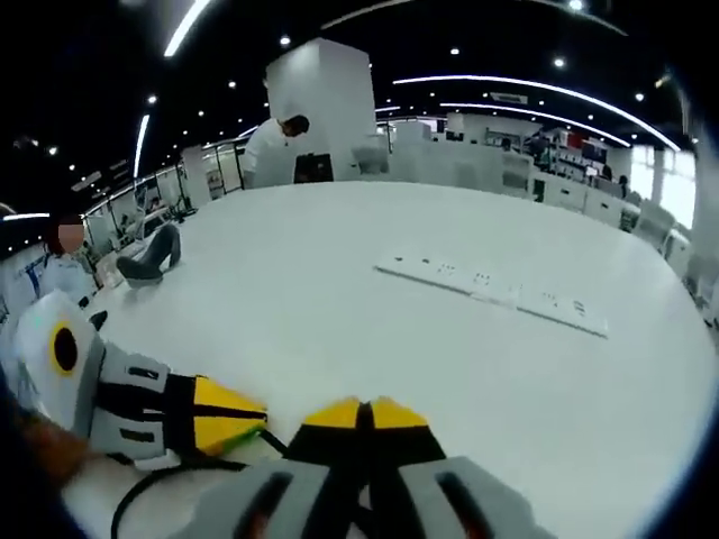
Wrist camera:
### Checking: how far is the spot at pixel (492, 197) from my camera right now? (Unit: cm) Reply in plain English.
The camera is separated from the spot at pixel (492, 197) by 65.6 centimeters.

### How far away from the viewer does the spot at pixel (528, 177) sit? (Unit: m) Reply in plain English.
The spot at pixel (528, 177) has a depth from the camera of 1.401 meters.

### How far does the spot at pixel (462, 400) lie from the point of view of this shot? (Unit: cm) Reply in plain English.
From the viewpoint of this photo, the spot at pixel (462, 400) is 14.1 centimeters away.

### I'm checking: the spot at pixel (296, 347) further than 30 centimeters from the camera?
nope

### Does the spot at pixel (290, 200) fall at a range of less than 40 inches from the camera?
yep

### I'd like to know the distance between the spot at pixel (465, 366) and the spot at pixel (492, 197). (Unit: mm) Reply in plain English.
From the spot at pixel (465, 366) to the spot at pixel (492, 197) it is 702 millimeters.

